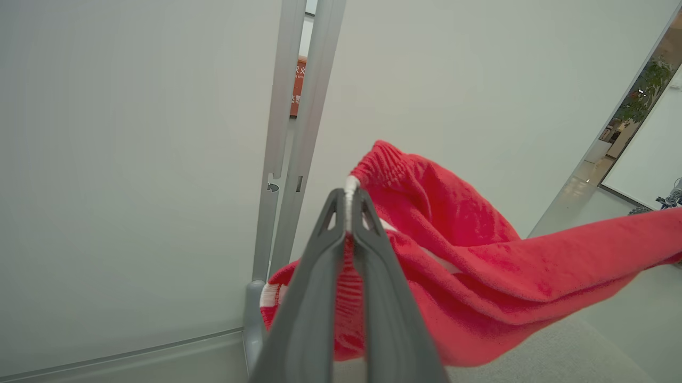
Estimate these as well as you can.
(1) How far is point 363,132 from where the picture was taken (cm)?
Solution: ~46.7cm
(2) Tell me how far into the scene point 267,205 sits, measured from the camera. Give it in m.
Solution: ~0.477m
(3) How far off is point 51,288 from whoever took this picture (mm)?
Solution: ~401mm
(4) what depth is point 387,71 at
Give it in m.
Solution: ~0.426m
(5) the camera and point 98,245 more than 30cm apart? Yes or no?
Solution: yes
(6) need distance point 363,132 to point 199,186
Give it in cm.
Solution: ~28.8cm
